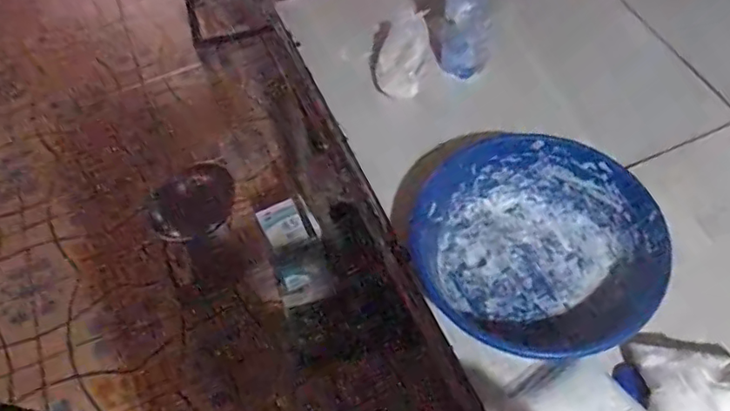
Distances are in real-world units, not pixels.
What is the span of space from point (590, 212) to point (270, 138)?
38.5 centimetres

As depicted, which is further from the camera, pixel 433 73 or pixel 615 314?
pixel 433 73

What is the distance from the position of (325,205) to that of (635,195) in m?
0.345

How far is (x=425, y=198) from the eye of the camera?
67.3 cm

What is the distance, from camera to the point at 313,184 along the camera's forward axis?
593 millimetres

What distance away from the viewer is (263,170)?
57.2cm

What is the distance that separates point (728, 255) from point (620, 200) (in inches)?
6.60

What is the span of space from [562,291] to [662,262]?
107 mm

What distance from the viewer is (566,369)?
22.05 inches

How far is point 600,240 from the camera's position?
0.662 meters

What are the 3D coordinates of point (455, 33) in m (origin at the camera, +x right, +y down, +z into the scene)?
(0.121, -0.228, 0.778)

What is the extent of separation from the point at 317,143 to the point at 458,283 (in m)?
0.228

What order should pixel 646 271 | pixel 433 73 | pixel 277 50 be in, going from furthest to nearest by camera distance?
pixel 433 73 > pixel 646 271 > pixel 277 50

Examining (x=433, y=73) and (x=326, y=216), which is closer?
(x=326, y=216)

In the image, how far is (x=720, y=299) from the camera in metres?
0.685

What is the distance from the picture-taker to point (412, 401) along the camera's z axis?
621mm

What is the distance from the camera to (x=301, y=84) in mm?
514

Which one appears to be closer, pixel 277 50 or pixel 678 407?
pixel 277 50

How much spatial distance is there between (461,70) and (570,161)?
0.774ft

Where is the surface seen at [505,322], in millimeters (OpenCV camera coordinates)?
(153, 127, 615)

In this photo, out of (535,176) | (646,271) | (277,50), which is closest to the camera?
(277,50)

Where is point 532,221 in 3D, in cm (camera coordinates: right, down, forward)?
(20.3, 1.9, 69.0)

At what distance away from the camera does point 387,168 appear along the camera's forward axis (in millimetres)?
953
